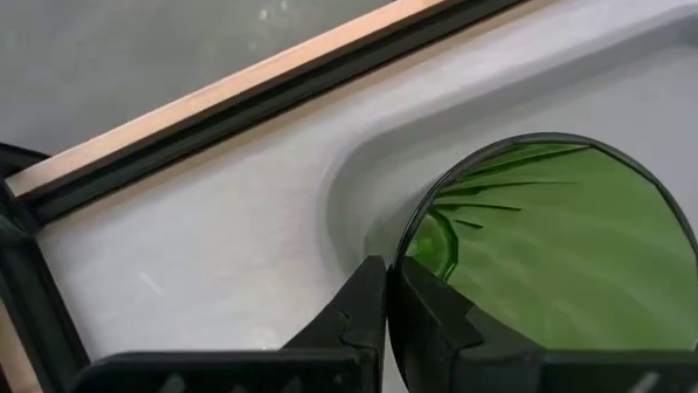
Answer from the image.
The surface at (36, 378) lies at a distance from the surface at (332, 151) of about two hundred thirty-eight millimetres.
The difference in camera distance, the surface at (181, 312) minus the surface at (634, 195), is one hundred thirty-eight millimetres.
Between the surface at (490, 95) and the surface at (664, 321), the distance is one hundred eighty-nine millimetres.
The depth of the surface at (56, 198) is two hundred sixty millimetres.
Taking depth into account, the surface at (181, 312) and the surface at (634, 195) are two hundred sixty millimetres apart.
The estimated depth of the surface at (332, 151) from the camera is two hundred sixty-nine millimetres.
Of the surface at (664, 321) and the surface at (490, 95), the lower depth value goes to the surface at (664, 321).
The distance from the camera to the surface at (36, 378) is two hundred thirty-seven millimetres.
